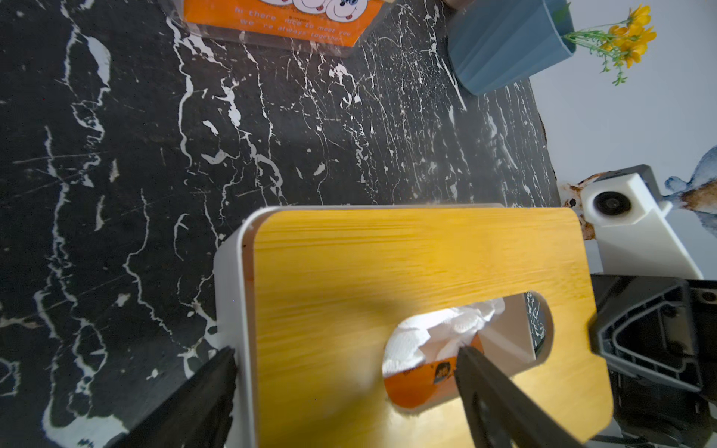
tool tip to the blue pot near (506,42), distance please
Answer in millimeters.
Roughly 388 millimeters
